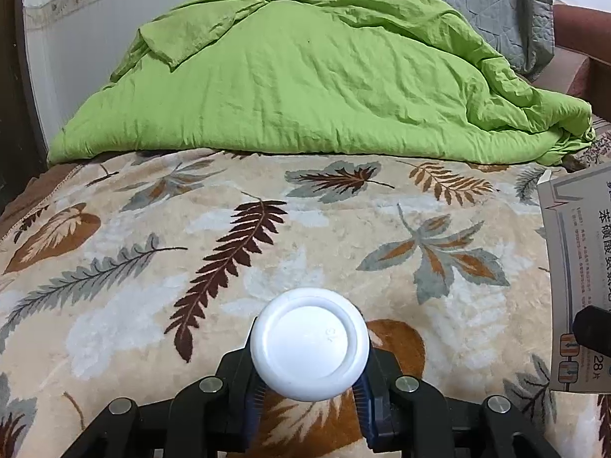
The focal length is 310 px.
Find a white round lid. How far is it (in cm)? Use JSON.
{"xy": [309, 338], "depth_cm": 7.3}
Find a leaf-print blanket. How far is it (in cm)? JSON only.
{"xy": [124, 284], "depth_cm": 25.7}
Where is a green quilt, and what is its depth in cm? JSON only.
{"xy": [276, 64], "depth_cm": 51.4}
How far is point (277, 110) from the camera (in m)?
0.500
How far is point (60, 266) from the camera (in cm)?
27.4
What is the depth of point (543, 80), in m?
0.677
